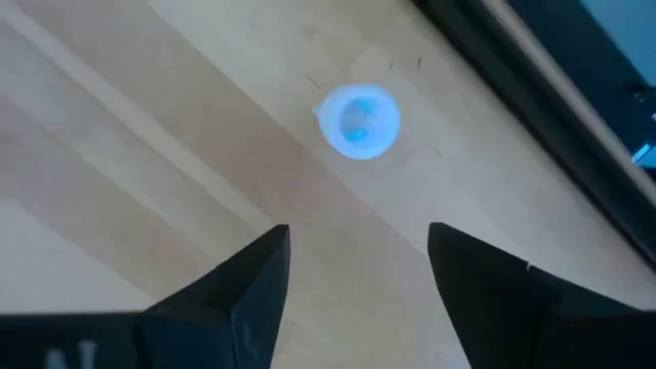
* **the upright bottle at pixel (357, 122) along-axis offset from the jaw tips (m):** 0.041
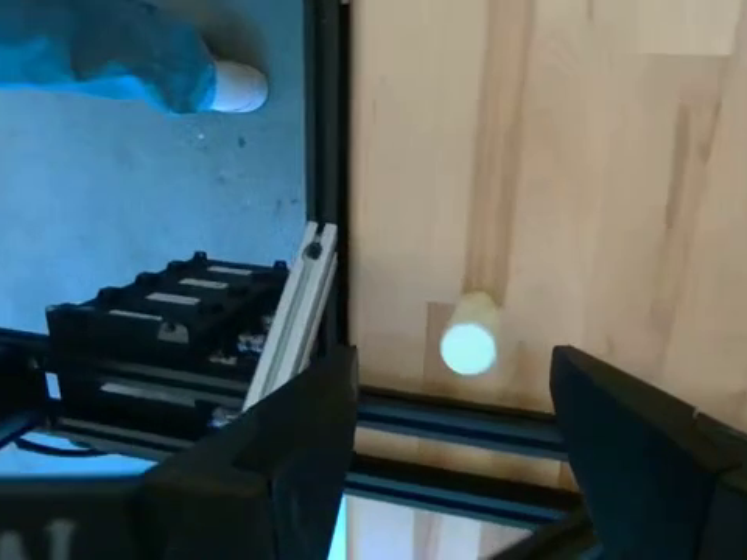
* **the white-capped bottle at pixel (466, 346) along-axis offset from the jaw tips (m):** 0.120
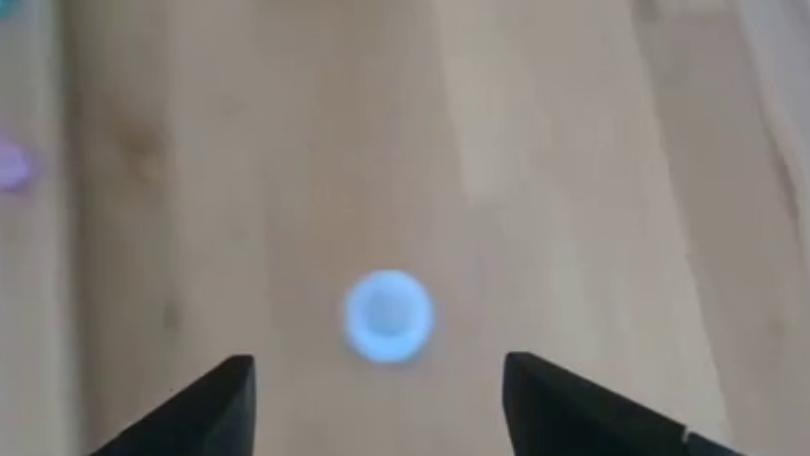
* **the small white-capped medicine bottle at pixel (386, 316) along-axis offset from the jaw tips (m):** 0.126
